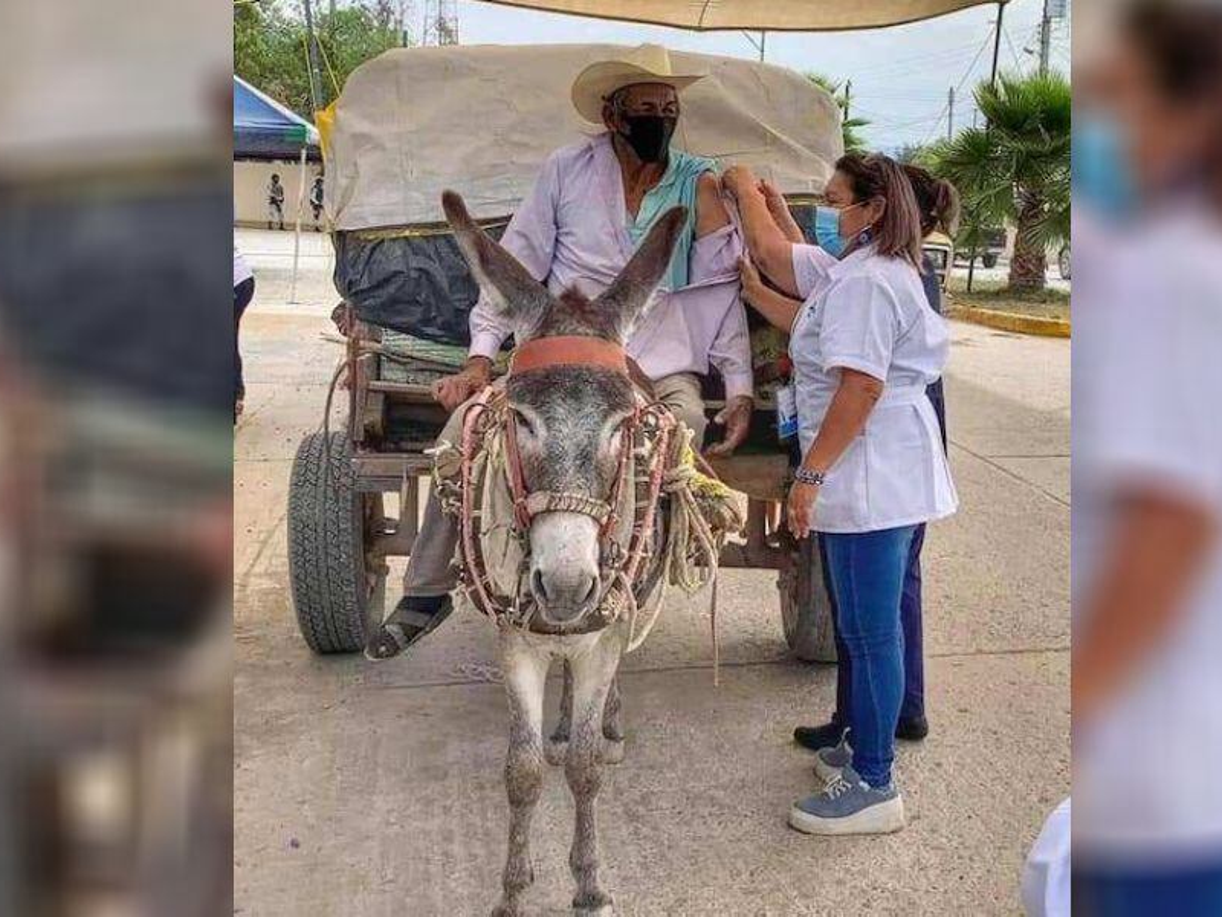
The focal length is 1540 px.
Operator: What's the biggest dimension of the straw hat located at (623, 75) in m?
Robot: 0.34 metres
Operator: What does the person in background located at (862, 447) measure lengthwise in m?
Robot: 1.51 metres
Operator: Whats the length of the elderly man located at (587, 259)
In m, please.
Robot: 1.63 metres
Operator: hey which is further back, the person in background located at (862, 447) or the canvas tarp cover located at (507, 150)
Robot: the canvas tarp cover
